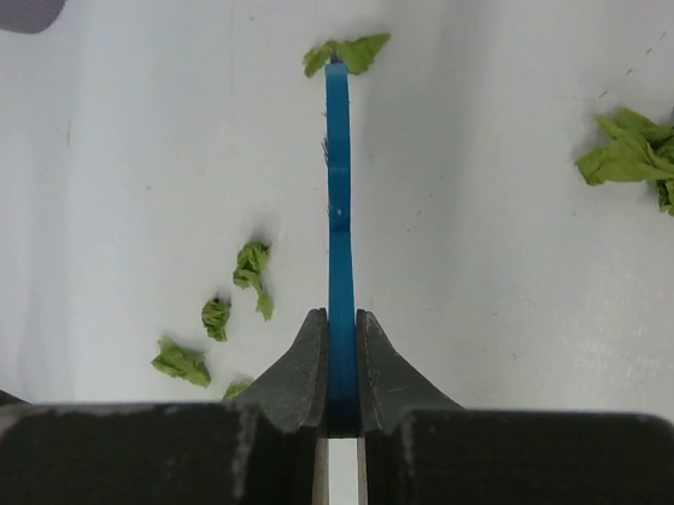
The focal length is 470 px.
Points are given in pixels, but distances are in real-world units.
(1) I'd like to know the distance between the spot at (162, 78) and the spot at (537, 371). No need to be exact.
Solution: They're about 409 mm apart.
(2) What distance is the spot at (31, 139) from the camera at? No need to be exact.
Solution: Its depth is about 516 mm.
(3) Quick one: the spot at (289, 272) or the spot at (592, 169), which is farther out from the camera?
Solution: My answer is the spot at (289, 272).
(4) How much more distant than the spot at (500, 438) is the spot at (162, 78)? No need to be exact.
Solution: Approximately 408 mm.
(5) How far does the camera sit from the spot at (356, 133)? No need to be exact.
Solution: About 366 mm.
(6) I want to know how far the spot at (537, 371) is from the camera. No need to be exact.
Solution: Approximately 322 mm.
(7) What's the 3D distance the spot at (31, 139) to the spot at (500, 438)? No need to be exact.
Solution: roughly 612 mm
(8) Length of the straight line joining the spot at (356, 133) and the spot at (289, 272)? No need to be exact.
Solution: 127 mm
